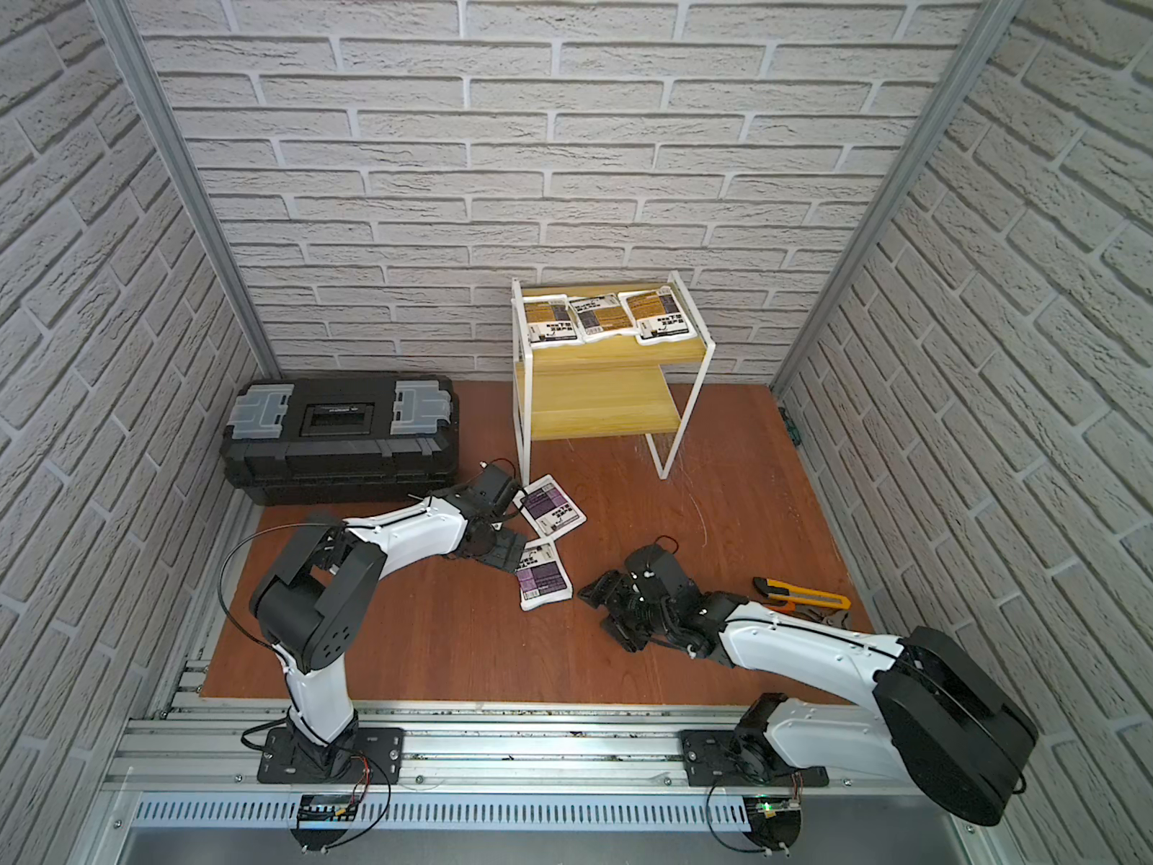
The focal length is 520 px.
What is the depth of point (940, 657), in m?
0.453
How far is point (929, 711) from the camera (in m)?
0.429
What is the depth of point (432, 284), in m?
1.064
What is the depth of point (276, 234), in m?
0.975
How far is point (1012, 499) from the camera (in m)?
0.688
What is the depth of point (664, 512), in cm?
102.2
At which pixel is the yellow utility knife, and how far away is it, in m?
(769, 587), 0.907 m
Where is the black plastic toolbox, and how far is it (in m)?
(287, 439), 0.904 m
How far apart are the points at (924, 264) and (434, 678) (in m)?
1.027
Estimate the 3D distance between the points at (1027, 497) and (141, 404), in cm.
123.1
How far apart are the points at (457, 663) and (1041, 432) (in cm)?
85.6
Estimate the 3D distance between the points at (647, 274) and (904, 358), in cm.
46.4
